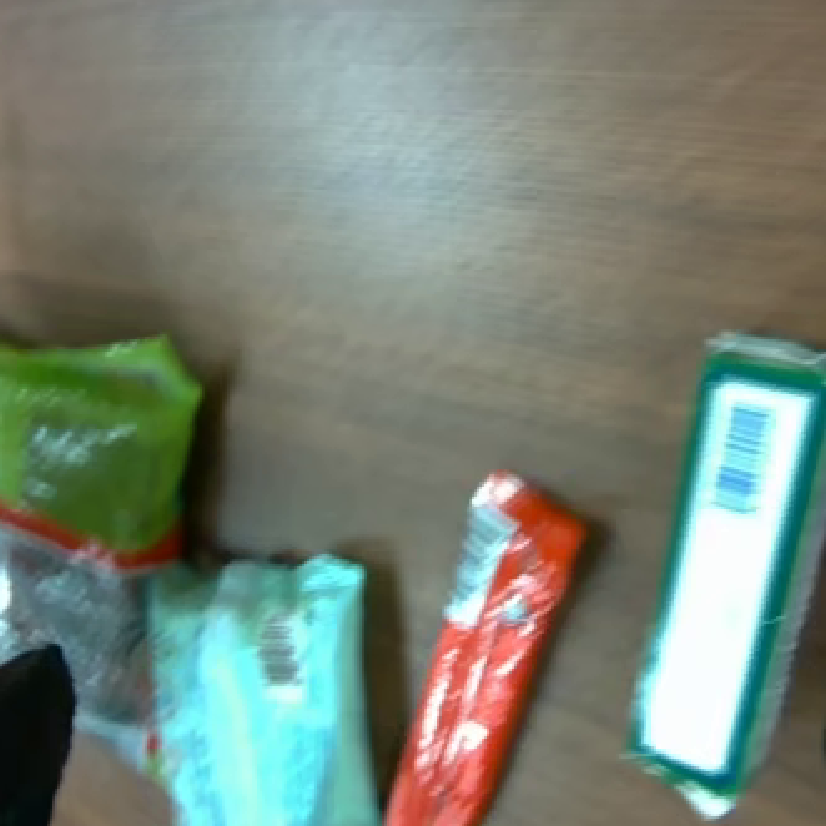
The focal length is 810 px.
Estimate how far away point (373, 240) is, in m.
0.231
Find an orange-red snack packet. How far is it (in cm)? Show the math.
Position in the image: (525, 535)
Edge pixels: (434, 655), (528, 681)
Apparent size = √((528 - 434)² + (681 - 655)²) = 98 px
Physical size ≈ 2.8 cm
Distance from the camera = focal length · physical size / apparent size = 810 · 2.8 / 98 = 23.1 cm
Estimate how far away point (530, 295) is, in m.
0.209
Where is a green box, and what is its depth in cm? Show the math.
Position in the image: (774, 400)
Edge pixels: (669, 561), (810, 593)
Apparent size = √((810 - 669)² + (593 - 561)²) = 145 px
Physical size ≈ 2.8 cm
Distance from the camera = focal length · physical size / apparent size = 810 · 2.8 / 145 = 15.6 cm
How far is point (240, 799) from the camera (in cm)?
24.9
